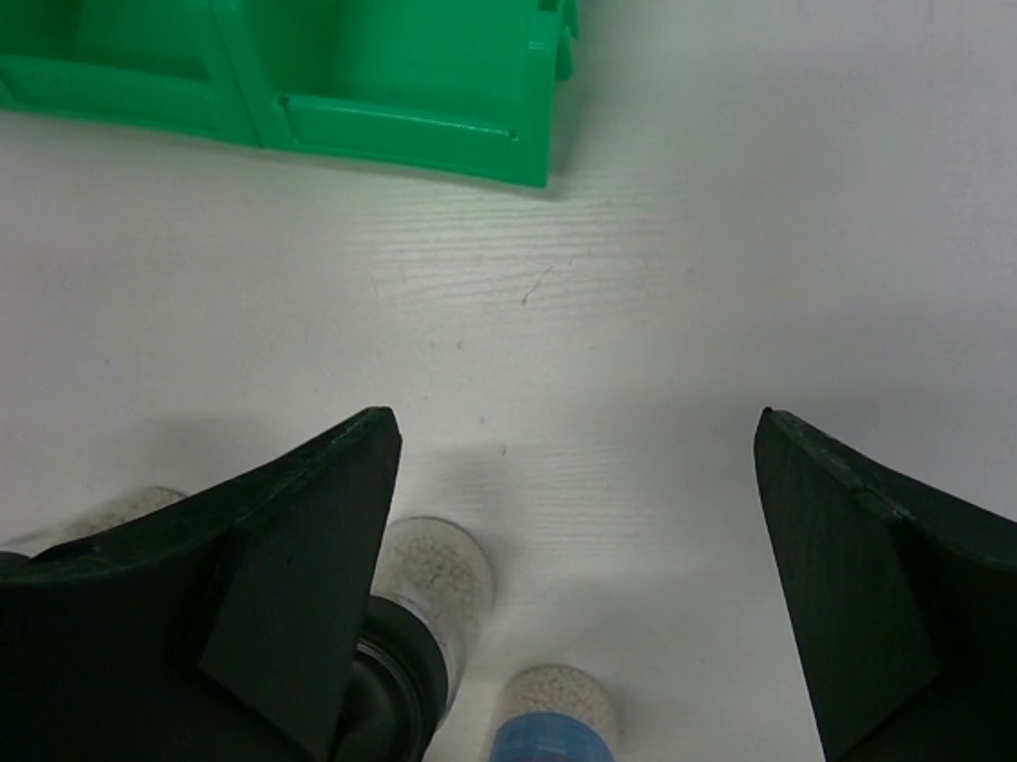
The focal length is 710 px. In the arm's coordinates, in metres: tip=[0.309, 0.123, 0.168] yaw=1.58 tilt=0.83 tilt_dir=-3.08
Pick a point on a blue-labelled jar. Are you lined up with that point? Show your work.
Blue-labelled jar: pixel (551, 723)
Where the gripper would land if lowered vertically: (601, 361)
Error right in the image ≈ -0.018 m
Error up in the image ≈ -0.140 m
Image right, in the arm's axes = (cos(yaw), sin(yaw)) = (cos(1.58), sin(1.58)) = (-0.009, 1.000)
Image up, in the arm's axes = (-sin(yaw), cos(yaw)) = (-1.000, -0.009)
Move = error right × image right + error up × image up = -0.018 × (-0.009, 1.000) + (-0.140) × (-1.000, -0.009) = (0.140, -0.017) m
Target = tip + move = (0.309, 0.123) + (0.140, -0.017) = (0.449, 0.106) m
Distance to move = √(0.140² + (-0.017)²) = 0.141 m
Lined up (within 0.02 m)? 0.141 ≥ 0.02, so no
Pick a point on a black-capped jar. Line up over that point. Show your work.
Black-capped jar: pixel (434, 571)
Where the gripper would land if lowered vertically: (601, 361)
Error right in the image ≈ -0.065 m
Error up in the image ≈ -0.079 m
Image right, in the arm's axes = (cos(yaw), sin(yaw)) = (cos(1.58), sin(1.58)) = (-0.009, 1.000)
Image up, in the arm's axes = (-sin(yaw), cos(yaw)) = (-1.000, -0.009)
Move = error right × image right + error up × image up = -0.065 × (-0.009, 1.000) + (-0.079) × (-1.000, -0.009) = (0.080, -0.064) m
Target = tip + move = (0.309, 0.123) + (0.080, -0.064) = (0.389, 0.059) m
Distance to move = √(0.080² + (-0.064)²) = 0.102 m
Lined up before moving (within 0.02 m)? 0.102 ≥ 0.02, so no
